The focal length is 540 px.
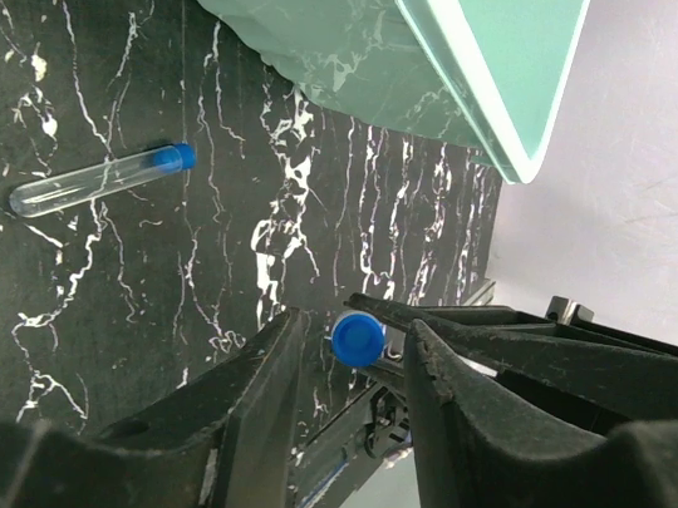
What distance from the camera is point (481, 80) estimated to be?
189mm

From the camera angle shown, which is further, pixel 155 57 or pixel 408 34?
pixel 155 57

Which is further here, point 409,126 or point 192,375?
point 192,375

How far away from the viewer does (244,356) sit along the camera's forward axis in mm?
107

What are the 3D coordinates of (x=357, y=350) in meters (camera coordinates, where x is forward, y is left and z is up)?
(0.136, -0.005, -0.024)

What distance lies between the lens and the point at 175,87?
258mm

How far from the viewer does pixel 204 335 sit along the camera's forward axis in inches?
12.67

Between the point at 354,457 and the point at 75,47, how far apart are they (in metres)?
0.47

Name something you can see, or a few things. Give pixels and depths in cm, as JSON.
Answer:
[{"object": "blue cap", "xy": [358, 340], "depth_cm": 13.6}]

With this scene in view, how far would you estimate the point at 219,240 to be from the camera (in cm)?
31.2

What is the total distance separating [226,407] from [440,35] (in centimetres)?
12.4

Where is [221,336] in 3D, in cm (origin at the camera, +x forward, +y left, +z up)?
(33.5, 7.2, -5.1)

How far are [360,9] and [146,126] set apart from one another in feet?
0.41

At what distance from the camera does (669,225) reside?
705mm

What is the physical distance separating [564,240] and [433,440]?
76.9cm

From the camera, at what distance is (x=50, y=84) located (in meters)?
0.21

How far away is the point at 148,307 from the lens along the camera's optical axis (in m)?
0.28

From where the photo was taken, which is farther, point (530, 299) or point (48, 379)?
point (530, 299)
